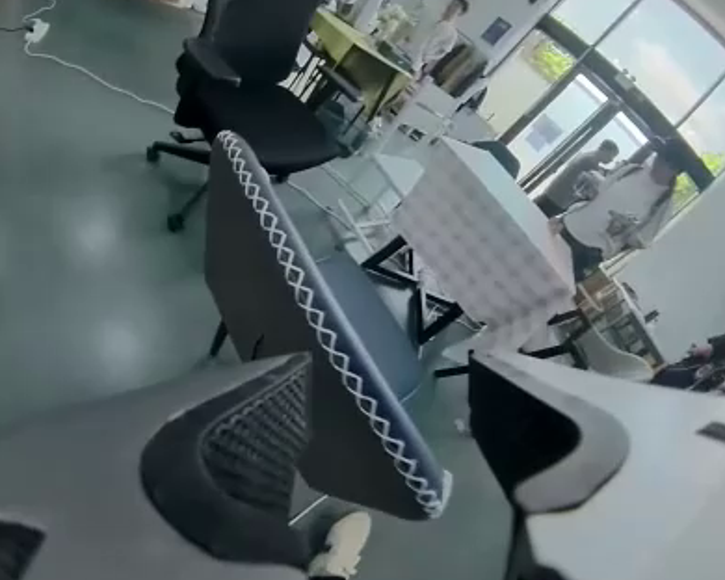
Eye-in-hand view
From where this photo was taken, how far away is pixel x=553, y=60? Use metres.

2.60 m.

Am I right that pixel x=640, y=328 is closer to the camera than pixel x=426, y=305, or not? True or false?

False.

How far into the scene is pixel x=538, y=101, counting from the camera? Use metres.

2.96 m.

